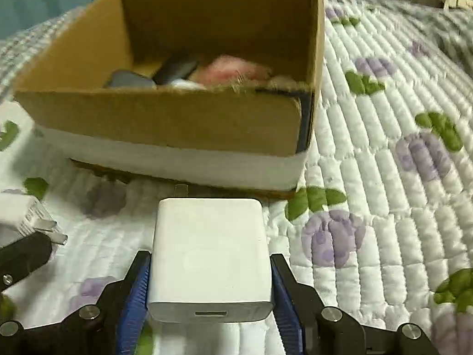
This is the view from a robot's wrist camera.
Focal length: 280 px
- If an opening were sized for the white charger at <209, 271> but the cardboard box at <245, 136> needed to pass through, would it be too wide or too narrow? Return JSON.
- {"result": "too narrow"}
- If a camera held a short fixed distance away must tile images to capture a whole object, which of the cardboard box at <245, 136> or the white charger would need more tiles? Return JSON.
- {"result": "the cardboard box"}
